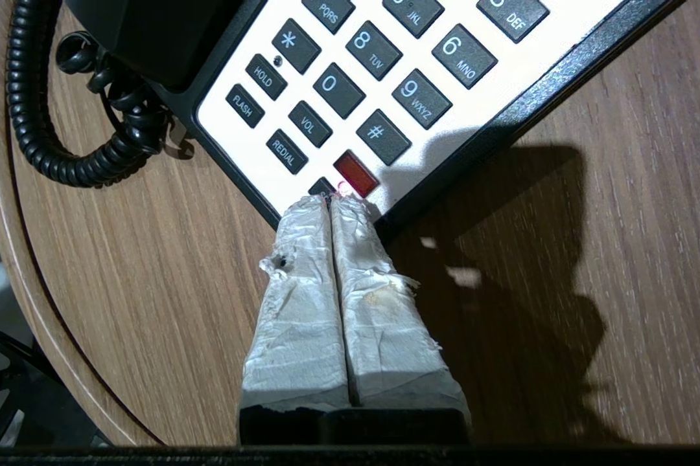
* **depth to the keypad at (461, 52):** 5 inches
